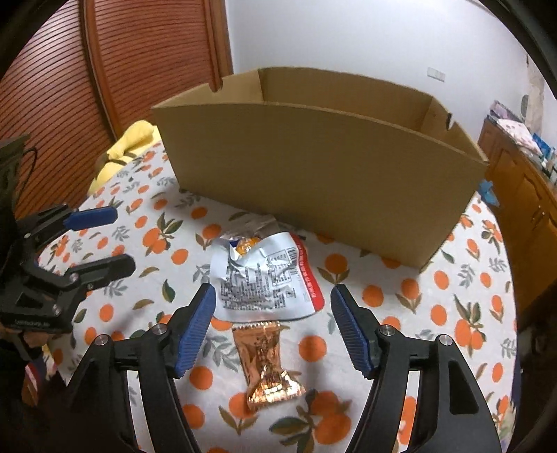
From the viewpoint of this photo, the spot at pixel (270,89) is 13 inches away.
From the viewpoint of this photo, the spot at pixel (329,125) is 5 inches away.
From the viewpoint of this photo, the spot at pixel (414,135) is 4 inches away.
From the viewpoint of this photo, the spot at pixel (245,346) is 5 inches away.
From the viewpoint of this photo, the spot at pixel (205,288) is 4 inches away.
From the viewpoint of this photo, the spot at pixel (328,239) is 8 inches away.
